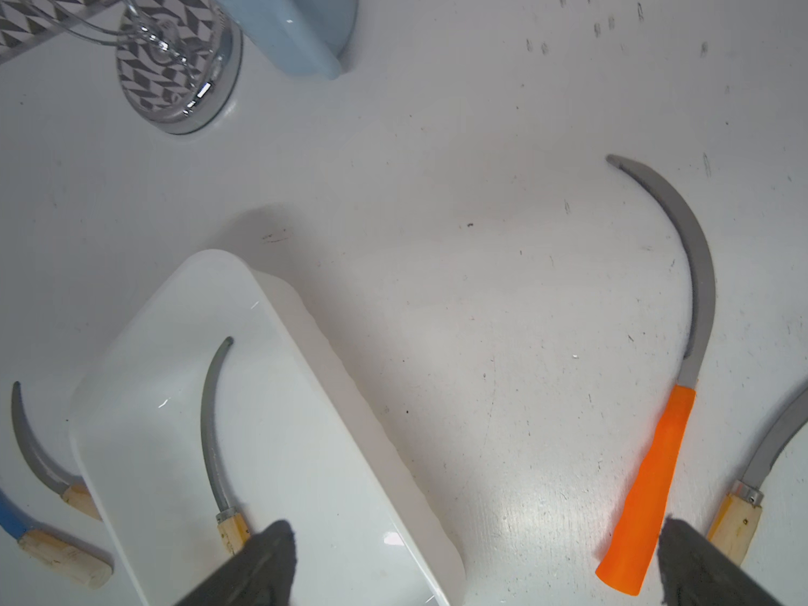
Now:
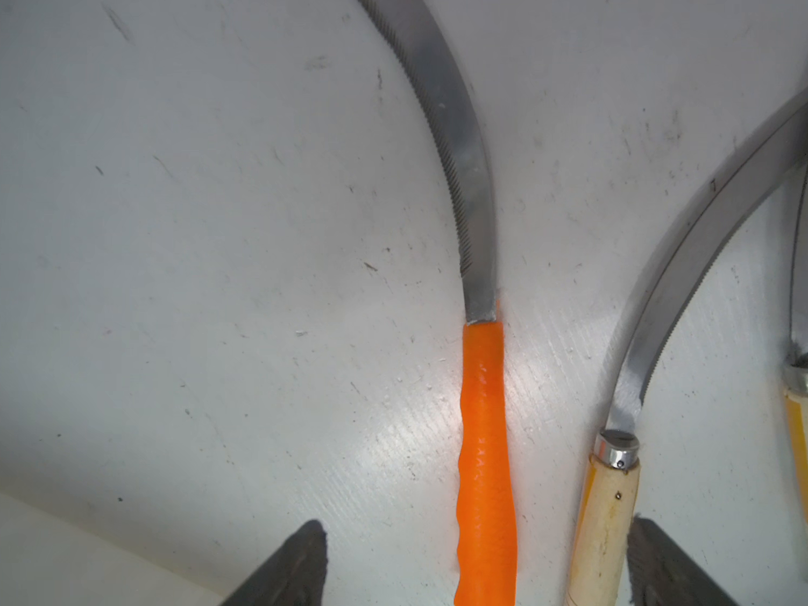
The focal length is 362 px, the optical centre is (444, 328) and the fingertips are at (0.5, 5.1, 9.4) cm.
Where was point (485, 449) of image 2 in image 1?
[660, 464]
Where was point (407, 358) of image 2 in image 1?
[629, 392]
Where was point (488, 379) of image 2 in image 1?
[676, 422]
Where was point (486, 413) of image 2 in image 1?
[668, 441]
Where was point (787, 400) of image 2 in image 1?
out of view
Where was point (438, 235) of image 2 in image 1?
[674, 336]
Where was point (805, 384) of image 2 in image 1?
out of view
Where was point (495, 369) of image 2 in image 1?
[683, 417]
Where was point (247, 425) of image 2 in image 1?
[513, 395]
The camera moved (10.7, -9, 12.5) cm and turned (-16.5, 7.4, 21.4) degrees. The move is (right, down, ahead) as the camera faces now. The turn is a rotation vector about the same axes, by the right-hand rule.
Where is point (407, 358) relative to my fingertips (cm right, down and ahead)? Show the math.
In image 1: (629, 392)
Lens distortion: small
Without the rotation = (629, 392) rotated by (16.5, -7.4, -21.4) degrees = (568, 228)
Parallax in x = 568 − 407 = 161 px
Pixels from centre = 568 − 444 = 124 px
Depth = (focal length × move right − pixels from centre × move ahead) ÷ parallax = (362 × 10.7 − 124 × 12.5) ÷ 161 = (3873.4 − 1550) ÷ 161 = 2323.4 ÷ 161 = 14.4 cm
Right of the camera = (x − centre x) × depth ÷ focal length = (407 − 444) × 14.4 ÷ 362 = -1.5 cm
Down from the camera = (y − centre y) × depth ÷ focal length = (358 − 328) × 14.4 ÷ 362 = 1.2 cm
Offset = (right, down, depth) − fingertips = (-1.5, 1.2, 14.4) − (0.5, 5.1, 9.4) = (-2.0, -3.9, 5.0) cm
Between the fingers? no
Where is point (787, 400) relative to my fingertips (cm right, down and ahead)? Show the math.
In image 1: out of view, so can't triangulate
Depth by eye ≈ 13.8 cm
Right of the camera = (x − centre x) × depth ÷ focal length = (787 − 444) × 13.8 ÷ 362 = 13.1 cm
Down from the camera = (y − centre y) × depth ÷ focal length = (400 − 328) × 13.8 ÷ 362 = 2.7 cm
Offset = (right, down, depth) − fingertips = (13.1, 2.7, 13.8) − (0.5, 5.1, 9.4) = (12.6, -2.4, 4.4) cm
Between the fingers? no
